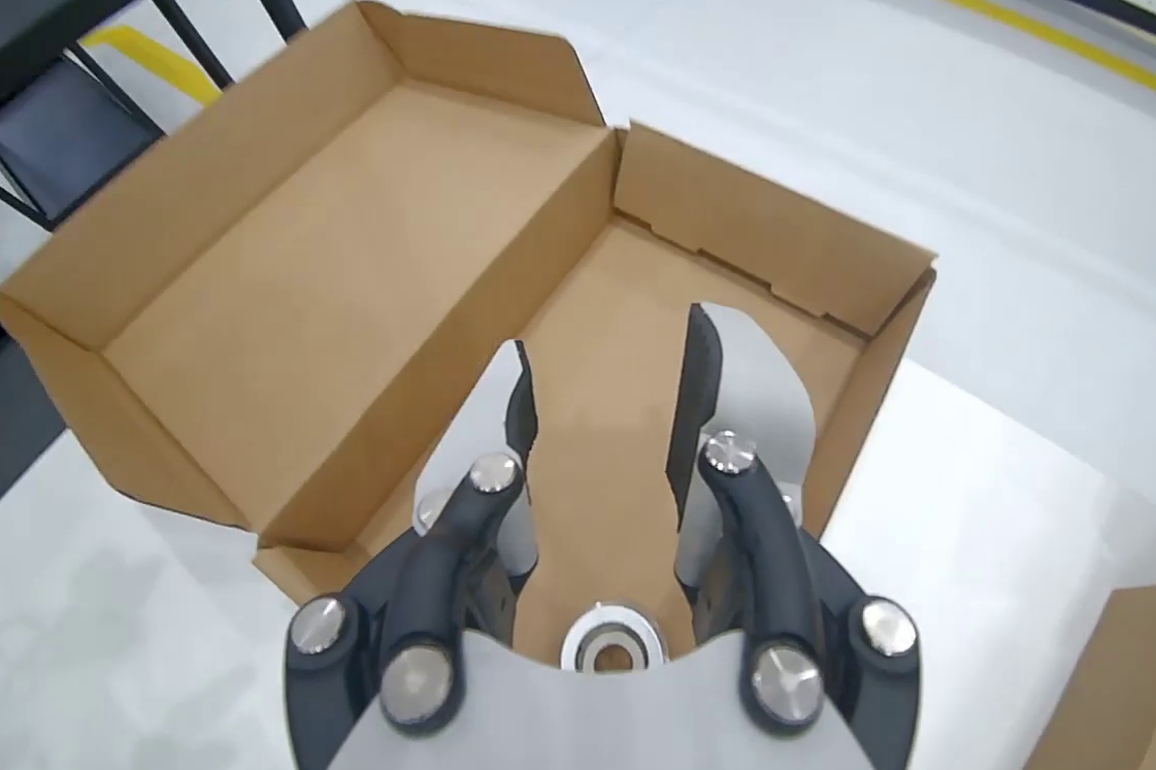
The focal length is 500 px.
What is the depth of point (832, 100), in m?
1.077
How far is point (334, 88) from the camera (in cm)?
35.7
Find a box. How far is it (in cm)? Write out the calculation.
Pixel: (257, 328)
Edge pixels: (300, 599), (592, 95)
Span in pixels = sqrt((592 - 300)^2 + (599 - 95)^2) = 582 px
Actual span ≈ 30.6 cm
Distance from the camera = focal length * actual span / span in pixels = 500 * 30.6 / 582 = 26.3 cm
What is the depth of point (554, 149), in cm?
31.6
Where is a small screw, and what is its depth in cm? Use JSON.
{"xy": [317, 627], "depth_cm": 7.1}
